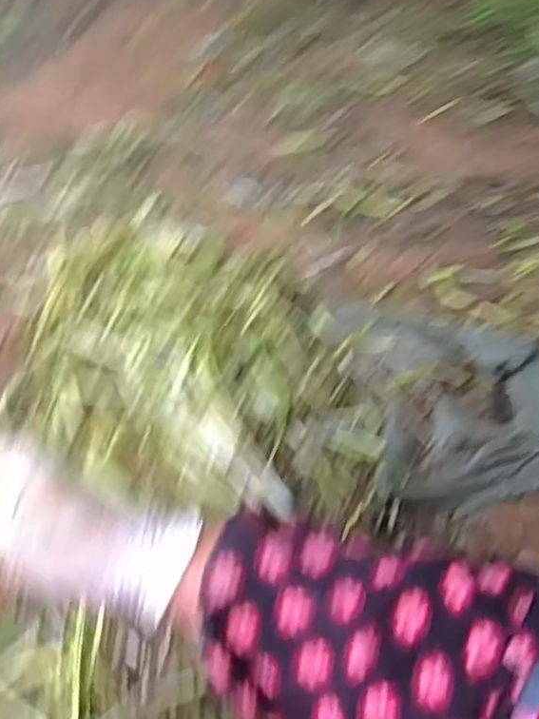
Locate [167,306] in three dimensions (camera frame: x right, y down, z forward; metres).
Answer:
(-0.155, -0.081, 1.020)

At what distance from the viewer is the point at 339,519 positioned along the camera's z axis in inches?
32.01

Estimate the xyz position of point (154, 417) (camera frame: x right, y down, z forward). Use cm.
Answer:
(-14.4, 7.3, 84.3)

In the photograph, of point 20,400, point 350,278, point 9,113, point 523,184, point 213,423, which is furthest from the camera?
point 9,113

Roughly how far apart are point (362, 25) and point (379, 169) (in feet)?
2.052

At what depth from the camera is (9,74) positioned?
1.522 metres

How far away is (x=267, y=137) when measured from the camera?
55.63 inches

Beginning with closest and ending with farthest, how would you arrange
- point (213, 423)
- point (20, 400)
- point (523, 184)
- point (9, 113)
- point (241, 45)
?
point (213, 423) → point (20, 400) → point (523, 184) → point (9, 113) → point (241, 45)

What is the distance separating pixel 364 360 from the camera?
1.028 m

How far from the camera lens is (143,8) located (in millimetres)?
1723

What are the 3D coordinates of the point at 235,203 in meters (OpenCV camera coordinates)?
(-0.066, -0.305, 1.288)

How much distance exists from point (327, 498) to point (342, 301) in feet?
1.240

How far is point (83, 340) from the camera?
967 millimetres

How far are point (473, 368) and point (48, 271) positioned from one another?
2.349ft

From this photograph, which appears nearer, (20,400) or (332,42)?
(20,400)

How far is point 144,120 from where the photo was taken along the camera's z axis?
1.425m

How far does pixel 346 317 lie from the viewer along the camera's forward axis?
1.067 metres

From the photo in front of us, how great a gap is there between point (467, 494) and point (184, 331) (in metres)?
0.457

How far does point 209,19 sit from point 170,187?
694mm

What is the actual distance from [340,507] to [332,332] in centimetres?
32.9

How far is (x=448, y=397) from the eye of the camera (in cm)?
97.9

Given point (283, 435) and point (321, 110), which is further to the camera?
point (321, 110)

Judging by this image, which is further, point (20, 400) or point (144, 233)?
point (144, 233)
